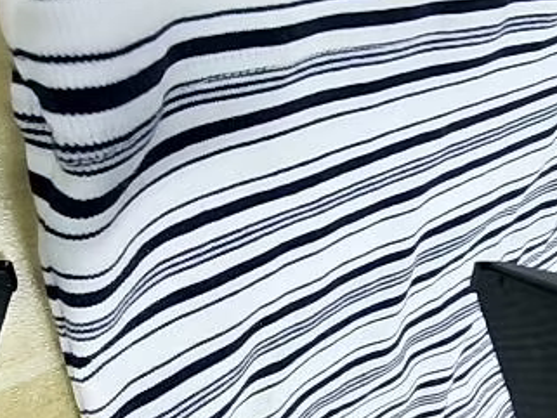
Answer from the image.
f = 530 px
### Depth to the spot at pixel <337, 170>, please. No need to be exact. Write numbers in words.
fourteen centimetres

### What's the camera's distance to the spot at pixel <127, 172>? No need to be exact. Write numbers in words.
ten centimetres

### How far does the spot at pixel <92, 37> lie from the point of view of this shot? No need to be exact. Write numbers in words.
nine centimetres

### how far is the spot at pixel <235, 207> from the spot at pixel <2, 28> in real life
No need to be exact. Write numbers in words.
six centimetres

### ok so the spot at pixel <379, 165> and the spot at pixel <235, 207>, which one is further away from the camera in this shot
the spot at pixel <379, 165>

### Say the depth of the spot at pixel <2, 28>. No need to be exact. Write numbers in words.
eight centimetres

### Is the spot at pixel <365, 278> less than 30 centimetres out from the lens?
yes

